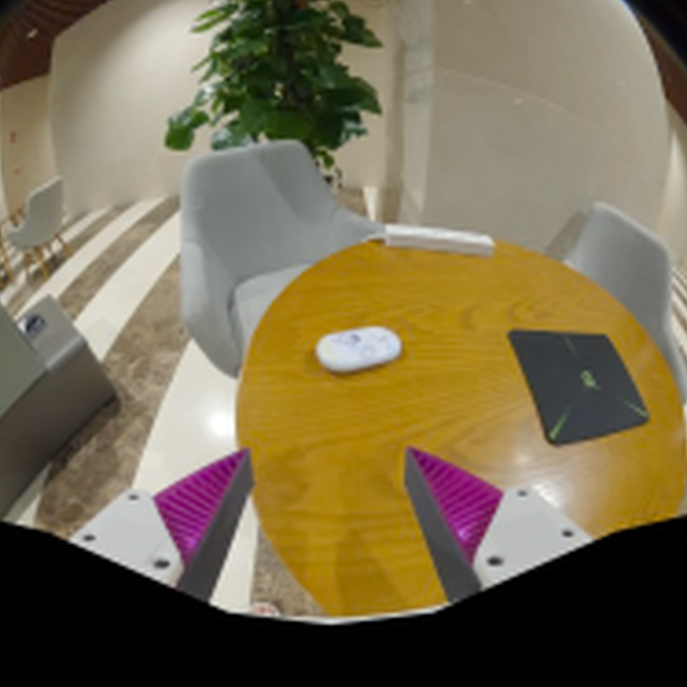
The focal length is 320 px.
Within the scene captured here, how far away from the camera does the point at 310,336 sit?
0.42m

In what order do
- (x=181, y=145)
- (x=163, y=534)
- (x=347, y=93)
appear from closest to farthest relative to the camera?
(x=163, y=534), (x=347, y=93), (x=181, y=145)

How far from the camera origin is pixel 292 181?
104.9cm

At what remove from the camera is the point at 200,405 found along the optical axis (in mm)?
1228

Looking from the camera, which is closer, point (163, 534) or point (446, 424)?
point (163, 534)

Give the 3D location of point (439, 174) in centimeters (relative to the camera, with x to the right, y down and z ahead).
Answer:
(32.3, -55.7, 93.0)

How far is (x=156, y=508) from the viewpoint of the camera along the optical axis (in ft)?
0.28

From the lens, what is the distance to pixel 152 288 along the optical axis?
72.71 inches

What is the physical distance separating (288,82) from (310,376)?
4.661ft

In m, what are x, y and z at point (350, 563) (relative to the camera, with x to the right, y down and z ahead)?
(0.008, 0.185, 0.223)

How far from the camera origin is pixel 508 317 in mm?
469

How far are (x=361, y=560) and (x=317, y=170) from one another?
118.4 cm

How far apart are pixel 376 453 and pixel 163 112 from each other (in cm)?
400.9

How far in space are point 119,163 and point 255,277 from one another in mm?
3644

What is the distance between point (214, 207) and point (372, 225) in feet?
1.73

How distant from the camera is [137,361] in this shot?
4.522ft

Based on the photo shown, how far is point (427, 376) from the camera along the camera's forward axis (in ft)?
1.25

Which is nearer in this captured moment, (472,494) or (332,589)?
(472,494)

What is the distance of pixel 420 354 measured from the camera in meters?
0.41

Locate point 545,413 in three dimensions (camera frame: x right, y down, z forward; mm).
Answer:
(251, 88, 334)

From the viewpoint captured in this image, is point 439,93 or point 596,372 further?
point 439,93

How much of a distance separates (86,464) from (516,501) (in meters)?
1.47

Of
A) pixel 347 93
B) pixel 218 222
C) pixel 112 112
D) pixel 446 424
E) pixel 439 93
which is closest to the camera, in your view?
pixel 446 424
